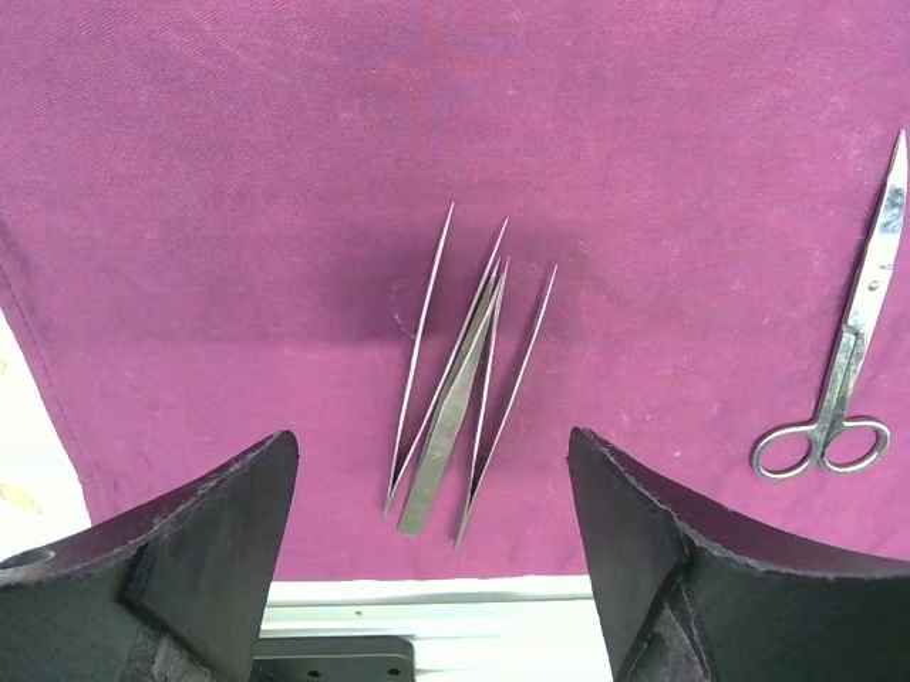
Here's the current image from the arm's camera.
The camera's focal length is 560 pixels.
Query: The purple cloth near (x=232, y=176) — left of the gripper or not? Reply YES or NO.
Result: YES.
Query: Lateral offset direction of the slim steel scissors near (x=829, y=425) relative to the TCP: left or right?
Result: Right.
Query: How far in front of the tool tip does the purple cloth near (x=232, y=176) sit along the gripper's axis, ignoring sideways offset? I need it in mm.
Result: ~66 millimetres.
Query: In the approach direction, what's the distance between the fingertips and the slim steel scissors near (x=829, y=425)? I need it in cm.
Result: ~3.8 centimetres.
